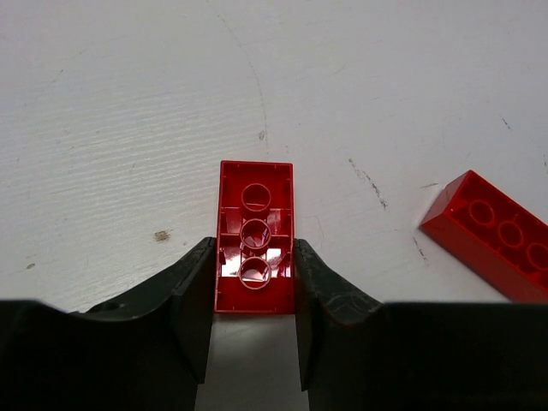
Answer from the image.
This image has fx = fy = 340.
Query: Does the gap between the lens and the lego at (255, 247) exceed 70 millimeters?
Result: Yep.
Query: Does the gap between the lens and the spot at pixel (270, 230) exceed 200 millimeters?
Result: Nope.
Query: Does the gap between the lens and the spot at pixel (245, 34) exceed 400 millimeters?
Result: Nope.
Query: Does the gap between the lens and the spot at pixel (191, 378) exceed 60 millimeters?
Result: Yep.
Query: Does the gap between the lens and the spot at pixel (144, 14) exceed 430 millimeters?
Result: Nope.
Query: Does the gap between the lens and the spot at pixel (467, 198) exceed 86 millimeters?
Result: Yep.
